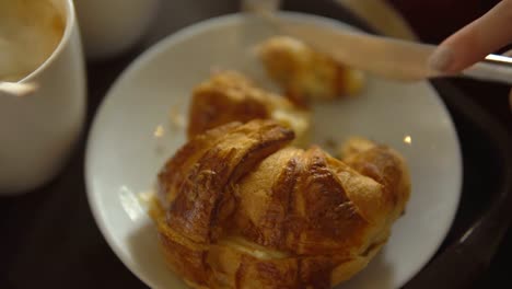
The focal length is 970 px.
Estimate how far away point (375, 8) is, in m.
0.53
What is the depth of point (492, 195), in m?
0.46
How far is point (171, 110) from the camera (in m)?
0.49
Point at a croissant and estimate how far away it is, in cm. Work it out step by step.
Location: (242, 105)
Edges: (192, 99), (310, 117)
Apparent size = √((310 − 192)² + (117 − 99)²) = 119 px
True size ≈ 5.8 cm
Distance from the camera = focal length × true size ÷ apparent size = 970 × 5.8 ÷ 119 = 47.3 cm
